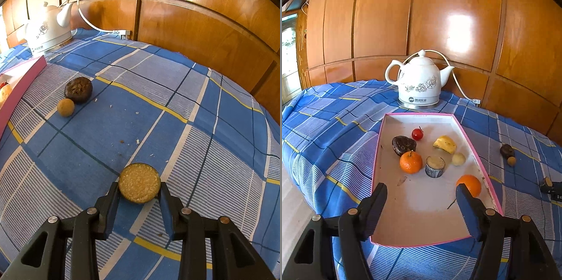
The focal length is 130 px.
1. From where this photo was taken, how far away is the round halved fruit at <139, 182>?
~104 millimeters
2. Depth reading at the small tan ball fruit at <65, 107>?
~142 millimeters
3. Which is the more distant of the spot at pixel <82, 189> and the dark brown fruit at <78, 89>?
The dark brown fruit at <78, 89>
